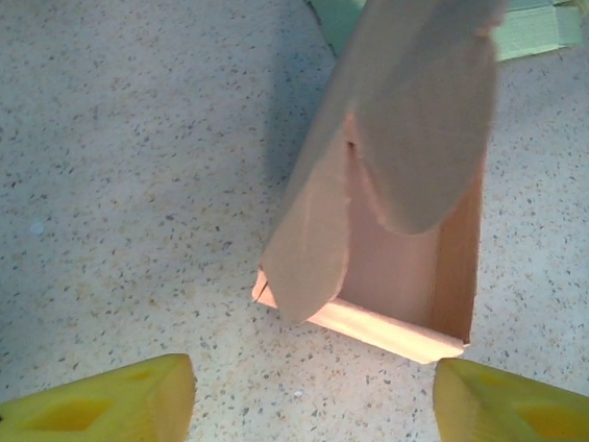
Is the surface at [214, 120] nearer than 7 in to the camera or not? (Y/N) N
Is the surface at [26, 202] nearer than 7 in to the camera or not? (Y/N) N
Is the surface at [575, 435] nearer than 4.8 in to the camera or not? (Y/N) Y
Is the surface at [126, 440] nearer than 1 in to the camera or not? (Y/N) N
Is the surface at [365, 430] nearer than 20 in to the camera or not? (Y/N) Y
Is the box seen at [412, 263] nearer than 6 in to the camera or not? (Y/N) N
